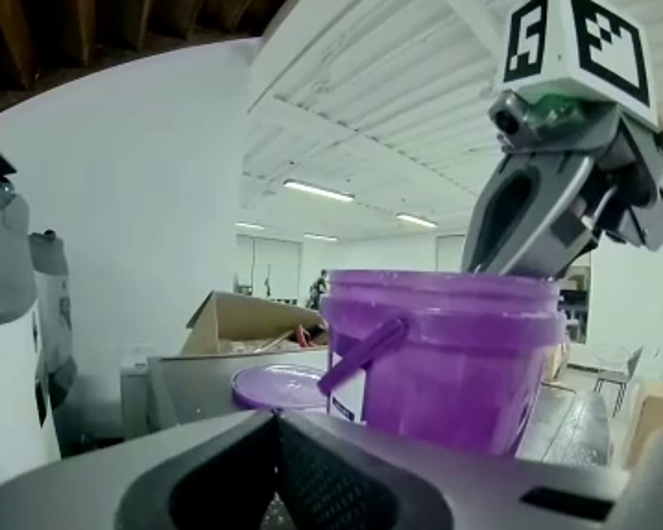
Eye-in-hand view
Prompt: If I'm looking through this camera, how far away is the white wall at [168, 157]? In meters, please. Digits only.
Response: 1.181

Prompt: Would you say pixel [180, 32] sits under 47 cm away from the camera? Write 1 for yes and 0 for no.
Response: 0

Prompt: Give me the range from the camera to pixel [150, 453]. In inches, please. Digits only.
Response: 2.3

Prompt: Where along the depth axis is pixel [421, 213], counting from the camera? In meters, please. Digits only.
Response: 5.183

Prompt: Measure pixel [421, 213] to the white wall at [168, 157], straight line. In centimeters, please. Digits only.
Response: 471.2

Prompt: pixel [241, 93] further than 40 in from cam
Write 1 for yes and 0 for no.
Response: 1

